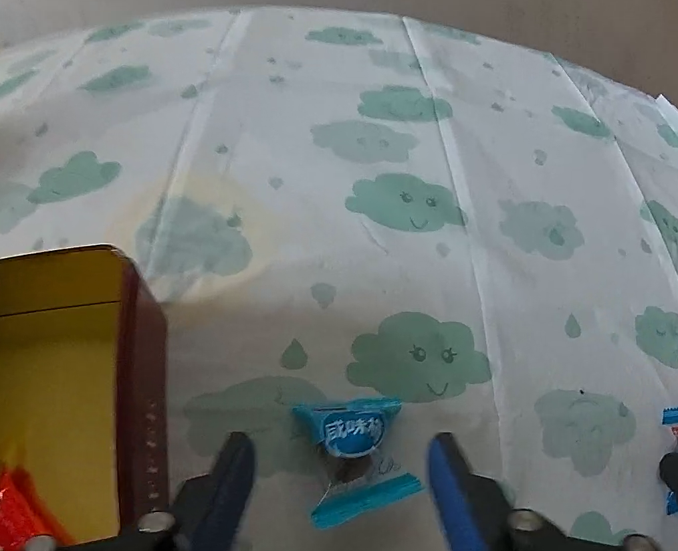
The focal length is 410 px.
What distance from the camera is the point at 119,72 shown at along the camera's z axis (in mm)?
292

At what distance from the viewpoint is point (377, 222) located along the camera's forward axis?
0.221 m

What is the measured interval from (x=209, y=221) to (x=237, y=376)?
0.088 metres

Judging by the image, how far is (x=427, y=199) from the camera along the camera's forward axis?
23.4cm

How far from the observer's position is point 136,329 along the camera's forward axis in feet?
0.442

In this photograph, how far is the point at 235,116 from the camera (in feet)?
0.854

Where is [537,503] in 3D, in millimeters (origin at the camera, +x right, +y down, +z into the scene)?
(91, 101, 151)

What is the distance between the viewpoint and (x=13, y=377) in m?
0.157

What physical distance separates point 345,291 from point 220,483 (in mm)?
123

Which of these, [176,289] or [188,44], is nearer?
[176,289]

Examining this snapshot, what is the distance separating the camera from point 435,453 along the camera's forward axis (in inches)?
4.02

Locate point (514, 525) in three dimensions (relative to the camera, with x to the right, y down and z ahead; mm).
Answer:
(37, 50, 68)

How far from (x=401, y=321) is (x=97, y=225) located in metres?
0.176

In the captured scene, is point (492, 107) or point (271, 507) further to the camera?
point (492, 107)

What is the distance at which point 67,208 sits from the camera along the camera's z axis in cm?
21.2

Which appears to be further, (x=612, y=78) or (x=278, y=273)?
(x=612, y=78)

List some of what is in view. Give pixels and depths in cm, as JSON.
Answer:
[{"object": "blue-wrapped candy", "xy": [356, 457], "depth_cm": 13.5}]

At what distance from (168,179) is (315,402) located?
156mm
